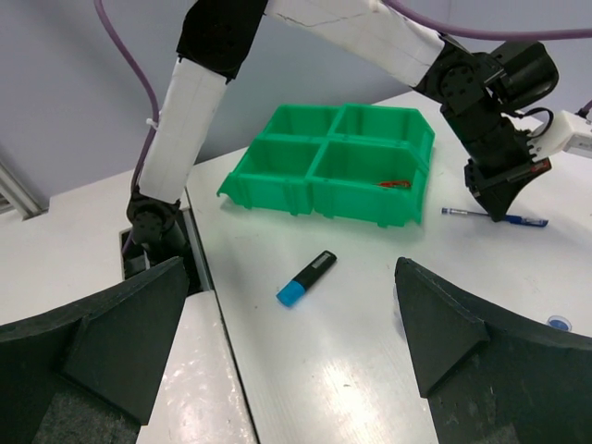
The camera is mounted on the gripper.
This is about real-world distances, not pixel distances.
straight-line distance point (302, 17) to point (176, 421) - 44.4 centimetres
point (364, 247) camera range - 54.8 centimetres
point (57, 135)/point (392, 381) closer to camera - point (392, 381)
viewer distance to point (302, 17) - 34.1 centimetres
point (176, 421) depth (from camera) - 40.1 centimetres
point (236, 150) depth (from camera) - 85.1 centimetres
